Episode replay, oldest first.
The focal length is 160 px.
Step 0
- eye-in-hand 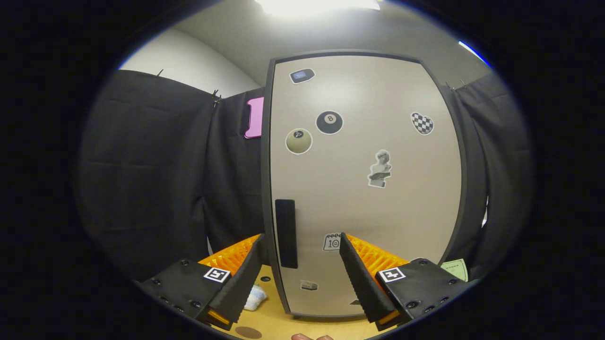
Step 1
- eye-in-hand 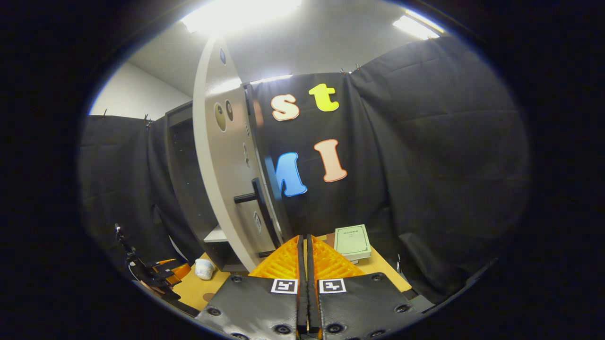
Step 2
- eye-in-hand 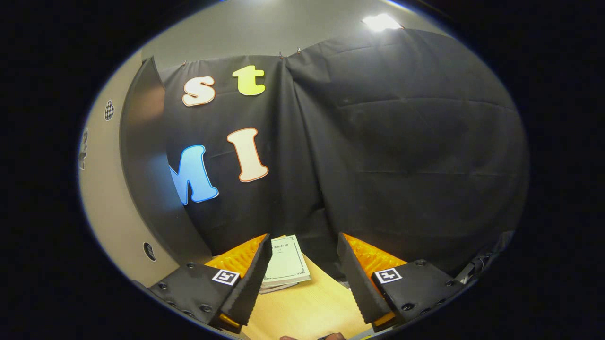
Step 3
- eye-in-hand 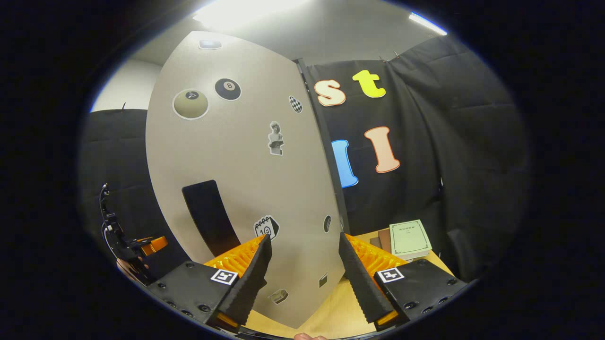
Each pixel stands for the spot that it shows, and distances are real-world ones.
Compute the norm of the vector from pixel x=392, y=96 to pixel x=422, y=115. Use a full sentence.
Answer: The vector from pixel x=392, y=96 to pixel x=422, y=115 has a length of 25.5 cm.
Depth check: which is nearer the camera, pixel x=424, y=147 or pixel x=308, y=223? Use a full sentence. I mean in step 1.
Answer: Out of pixel x=424, y=147 and pixel x=308, y=223, closest to the camera is pixel x=424, y=147.
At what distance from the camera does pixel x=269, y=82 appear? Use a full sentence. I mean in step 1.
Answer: By my estimate, pixel x=269, y=82 is 87.0 cm from the camera.
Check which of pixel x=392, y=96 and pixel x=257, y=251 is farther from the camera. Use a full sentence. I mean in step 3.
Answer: Of pixel x=392, y=96 and pixel x=257, y=251, the camera is farther from pixel x=392, y=96.
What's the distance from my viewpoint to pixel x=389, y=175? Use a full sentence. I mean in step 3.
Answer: Looking through the camera, pixel x=389, y=175 is about 78.0 cm away.
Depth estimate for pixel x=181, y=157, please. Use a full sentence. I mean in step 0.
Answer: Pixel x=181, y=157 sits 77.8 cm from the camera.
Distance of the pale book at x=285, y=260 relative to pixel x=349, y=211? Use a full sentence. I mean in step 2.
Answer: The Euclidean distance from pixel x=349, y=211 to the pale book at x=285, y=260 measures 46.0 cm.
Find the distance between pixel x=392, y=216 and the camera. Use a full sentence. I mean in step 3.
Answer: Measured from the camera, pixel x=392, y=216 is 78.8 cm away.
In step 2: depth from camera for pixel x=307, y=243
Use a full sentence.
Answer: The z-distance from the camera to pixel x=307, y=243 is 86.8 cm.
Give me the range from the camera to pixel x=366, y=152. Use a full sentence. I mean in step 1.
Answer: The estimated depth of pixel x=366, y=152 from the camera is 93.4 cm.
